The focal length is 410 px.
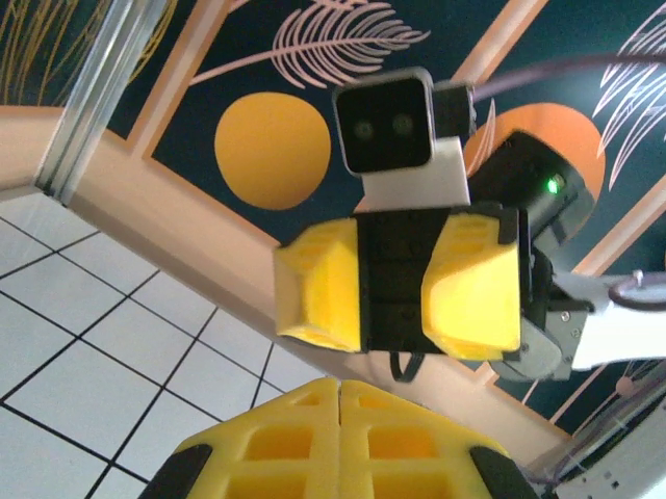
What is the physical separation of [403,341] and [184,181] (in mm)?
549

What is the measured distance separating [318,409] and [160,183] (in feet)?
2.126

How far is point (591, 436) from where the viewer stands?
0.739 meters

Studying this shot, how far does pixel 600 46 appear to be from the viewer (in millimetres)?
563

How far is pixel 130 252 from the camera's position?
0.594 metres

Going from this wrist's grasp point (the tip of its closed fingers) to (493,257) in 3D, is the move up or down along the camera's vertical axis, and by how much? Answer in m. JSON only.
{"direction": "up", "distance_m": 0.033}

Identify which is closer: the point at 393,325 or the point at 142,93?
the point at 393,325

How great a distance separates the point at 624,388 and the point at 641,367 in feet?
0.156

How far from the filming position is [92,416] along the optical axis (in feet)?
1.189

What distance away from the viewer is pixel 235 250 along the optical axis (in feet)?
2.233

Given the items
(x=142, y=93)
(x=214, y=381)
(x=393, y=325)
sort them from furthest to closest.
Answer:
(x=142, y=93), (x=214, y=381), (x=393, y=325)

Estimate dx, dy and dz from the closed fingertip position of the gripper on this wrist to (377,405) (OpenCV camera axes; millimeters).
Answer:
(7, -5, -16)

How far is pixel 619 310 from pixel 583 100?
43.2 centimetres

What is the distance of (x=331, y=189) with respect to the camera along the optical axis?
64.6cm

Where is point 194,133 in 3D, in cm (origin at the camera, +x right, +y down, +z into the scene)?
(-20.9, -18.0, 62.6)

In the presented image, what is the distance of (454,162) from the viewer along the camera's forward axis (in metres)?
0.188

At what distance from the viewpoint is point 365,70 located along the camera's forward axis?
58.7 centimetres

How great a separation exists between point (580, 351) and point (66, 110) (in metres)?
0.686

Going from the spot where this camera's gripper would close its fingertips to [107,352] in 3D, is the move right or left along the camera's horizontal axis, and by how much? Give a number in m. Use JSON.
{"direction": "left", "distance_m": 0.235}

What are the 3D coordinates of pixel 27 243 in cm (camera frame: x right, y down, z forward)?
(-35.9, -1.0, 48.2)

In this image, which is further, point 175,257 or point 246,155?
point 175,257

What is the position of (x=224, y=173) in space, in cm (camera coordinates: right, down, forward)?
(-16.7, -12.3, 64.3)

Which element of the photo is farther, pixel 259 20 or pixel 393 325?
pixel 259 20

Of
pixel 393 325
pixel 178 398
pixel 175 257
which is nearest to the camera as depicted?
pixel 393 325

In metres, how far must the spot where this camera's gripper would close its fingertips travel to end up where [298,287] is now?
0.046

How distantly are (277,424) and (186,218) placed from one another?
64.2 cm

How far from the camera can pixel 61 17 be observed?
1.554ft
